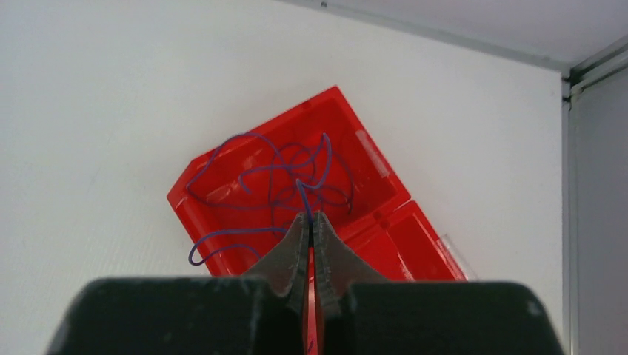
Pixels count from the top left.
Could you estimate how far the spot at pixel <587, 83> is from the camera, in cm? 42.8 cm
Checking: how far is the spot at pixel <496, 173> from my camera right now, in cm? 37.0 cm
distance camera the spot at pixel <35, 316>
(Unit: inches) 11.2 in
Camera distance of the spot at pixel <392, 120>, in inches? 14.6 in
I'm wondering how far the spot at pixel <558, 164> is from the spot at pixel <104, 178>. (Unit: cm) 51.1 cm
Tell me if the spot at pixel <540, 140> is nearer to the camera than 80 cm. Yes
